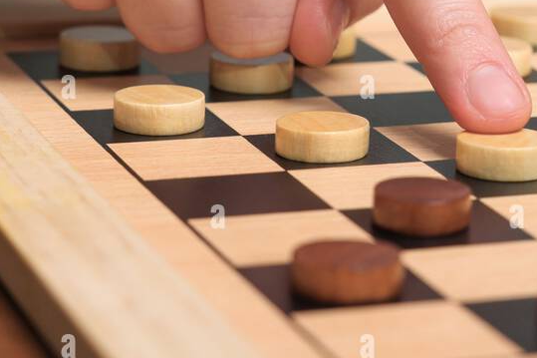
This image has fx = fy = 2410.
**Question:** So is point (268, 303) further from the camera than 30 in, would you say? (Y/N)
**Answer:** N

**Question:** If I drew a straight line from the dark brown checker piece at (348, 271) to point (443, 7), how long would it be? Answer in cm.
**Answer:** Roughly 15 cm

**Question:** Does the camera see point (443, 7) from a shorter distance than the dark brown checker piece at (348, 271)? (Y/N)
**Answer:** N

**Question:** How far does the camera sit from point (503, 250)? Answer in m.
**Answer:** Roughly 0.62 m

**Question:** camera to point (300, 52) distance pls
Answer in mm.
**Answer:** Roughly 756 mm

